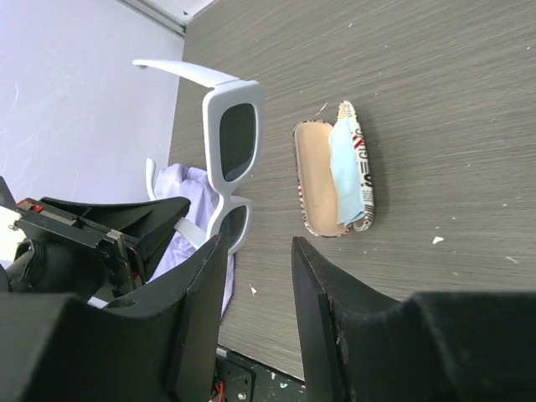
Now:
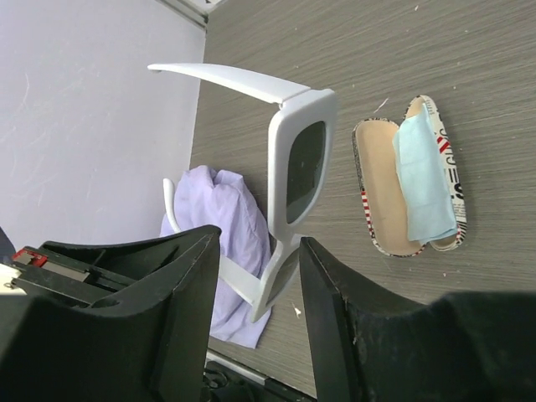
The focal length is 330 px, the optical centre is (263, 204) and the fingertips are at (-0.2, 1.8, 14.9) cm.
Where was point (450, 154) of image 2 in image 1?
[363, 150]
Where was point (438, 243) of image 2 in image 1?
[357, 225]
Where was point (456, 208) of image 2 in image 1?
[364, 194]
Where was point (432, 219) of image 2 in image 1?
[352, 204]
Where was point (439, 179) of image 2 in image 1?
[356, 171]
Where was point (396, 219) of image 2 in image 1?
[328, 207]
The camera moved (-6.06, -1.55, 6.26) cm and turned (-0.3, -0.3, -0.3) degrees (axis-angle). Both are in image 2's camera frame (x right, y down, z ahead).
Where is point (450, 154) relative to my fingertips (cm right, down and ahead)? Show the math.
In image 1: (363, 150)
Lens distortion: small
With the camera's turn undone = (363, 150) rotated by (0.3, 0.3, 0.3) degrees = (365, 149)
Shift in x = 365 - 450 = -85 px
Pixels from centre = 365 - 263 = 102 px
Depth = (focal length · move right - pixels from centre · move ahead) / shift = (330 · (-6.06) - 102 · 6.26) / (-85) = (-1999.8 - 638.52) / (-85) = -2638.32 / (-85) = 31.0 cm
Right of the camera ≈ 17.8 cm
Down from the camera ≈ -4.8 cm
Offset = (right, down, depth) - fingertips = (17.8, -4.8, 31.0) - (-0.2, 1.8, 14.9) = (18.0, -6.6, 16.1) cm
If I closed now, would that point be between the fingertips? no
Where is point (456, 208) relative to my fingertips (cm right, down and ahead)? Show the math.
In image 1: (364, 194)
Lens distortion: small
With the camera's turn undone = (364, 194) rotated by (0.3, 0.3, 0.3) degrees = (366, 193)
Shift in x = 366 - 456 = -90 px
Pixels from centre = 366 - 263 = 103 px
Depth = (focal length · move right - pixels from centre · move ahead) / shift = (330 · (-6.06) - 103 · 6.26) / (-90) = (-1999.8 - 644.78) / (-90) = -2644.58 / (-90) = 29.4 cm
Right of the camera ≈ 17.5 cm
Down from the camera ≈ 0.4 cm
Offset = (right, down, depth) - fingertips = (17.5, 0.4, 29.4) - (-0.2, 1.8, 14.9) = (17.7, -1.4, 14.5) cm
If I closed now, would that point be between the fingertips? no
